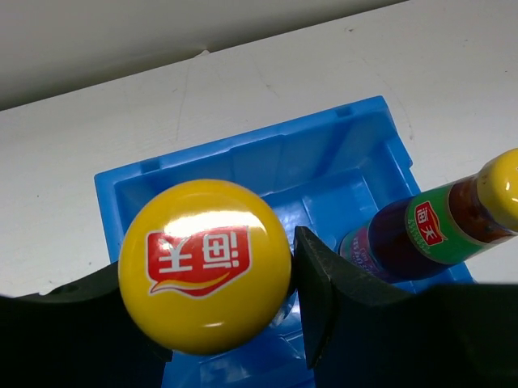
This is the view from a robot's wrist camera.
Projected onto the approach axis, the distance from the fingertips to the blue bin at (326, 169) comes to 12.8 centimeters.
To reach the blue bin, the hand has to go right.
